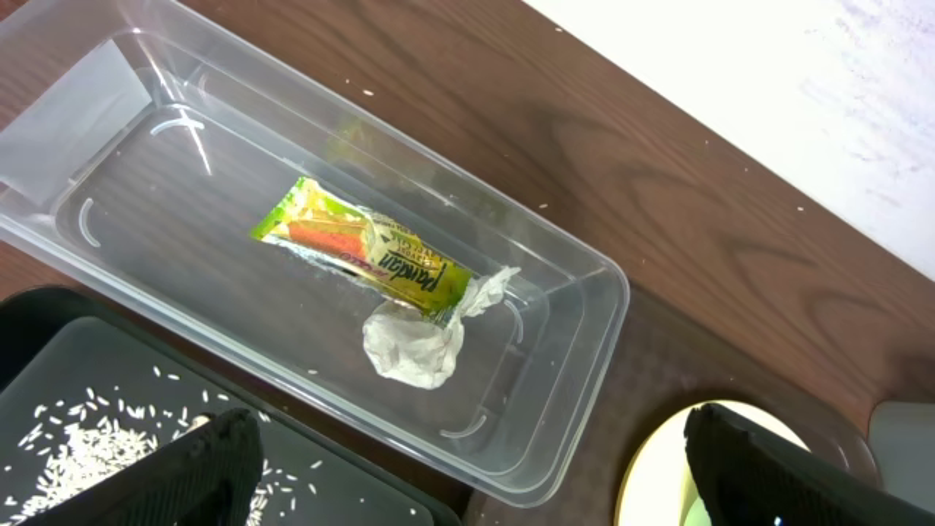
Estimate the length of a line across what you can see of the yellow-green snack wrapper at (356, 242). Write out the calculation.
Physical size ≈ 13.2 cm
Edge pixels: (278, 206), (463, 293)
Size in the image = sqrt((463 - 278)^2 + (293 - 206)^2) = 204 px
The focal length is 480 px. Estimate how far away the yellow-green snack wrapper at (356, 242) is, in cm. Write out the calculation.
Distance from the camera = focal length * physical size / size in the image = 480 * 13.2 / 204 = 31.1 cm
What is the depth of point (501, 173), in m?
0.375
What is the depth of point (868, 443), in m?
0.392
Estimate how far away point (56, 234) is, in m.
0.277
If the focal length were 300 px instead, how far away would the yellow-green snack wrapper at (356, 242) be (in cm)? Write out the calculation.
Distance from the camera = focal length * physical size / size in the image = 300 * 13.2 / 204 = 19.4 cm
